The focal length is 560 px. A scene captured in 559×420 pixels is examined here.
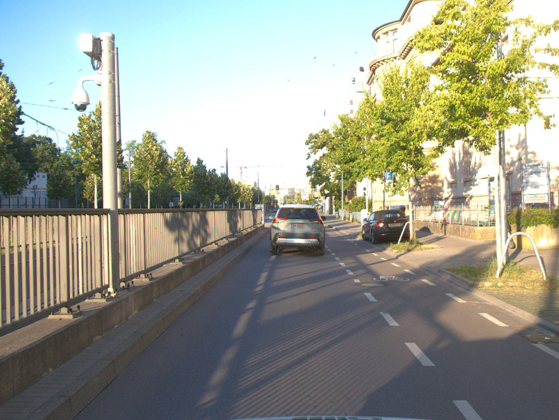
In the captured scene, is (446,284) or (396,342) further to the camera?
(446,284)

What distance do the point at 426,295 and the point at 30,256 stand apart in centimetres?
698

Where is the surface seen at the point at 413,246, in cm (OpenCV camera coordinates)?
(491, 126, 2047)

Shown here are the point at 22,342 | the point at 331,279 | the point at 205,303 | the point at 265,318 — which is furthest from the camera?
the point at 331,279

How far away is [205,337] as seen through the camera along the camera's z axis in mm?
6743

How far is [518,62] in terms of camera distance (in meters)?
11.3

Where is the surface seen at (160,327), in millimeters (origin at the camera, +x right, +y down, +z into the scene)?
(-1424, 1342, 6842)

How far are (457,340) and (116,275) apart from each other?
414cm

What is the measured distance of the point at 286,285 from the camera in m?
11.2

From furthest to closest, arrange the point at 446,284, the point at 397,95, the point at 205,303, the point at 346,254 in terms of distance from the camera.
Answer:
the point at 397,95 → the point at 346,254 → the point at 446,284 → the point at 205,303

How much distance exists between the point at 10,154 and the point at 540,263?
1584 cm

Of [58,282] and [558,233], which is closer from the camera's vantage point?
[58,282]

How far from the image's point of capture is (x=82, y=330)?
17.8 ft

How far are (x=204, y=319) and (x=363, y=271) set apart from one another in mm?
6680

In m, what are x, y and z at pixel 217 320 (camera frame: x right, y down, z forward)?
(-0.84, 1.43, 7.71)

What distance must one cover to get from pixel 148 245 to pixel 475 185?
77.6 ft

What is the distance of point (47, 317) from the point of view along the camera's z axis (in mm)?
5348

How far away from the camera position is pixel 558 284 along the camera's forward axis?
10.2 m

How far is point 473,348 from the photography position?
6169 mm

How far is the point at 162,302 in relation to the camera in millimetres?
8220

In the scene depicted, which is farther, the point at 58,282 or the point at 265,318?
the point at 265,318

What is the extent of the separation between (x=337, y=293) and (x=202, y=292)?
7.85 feet

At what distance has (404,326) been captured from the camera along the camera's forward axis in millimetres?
7400
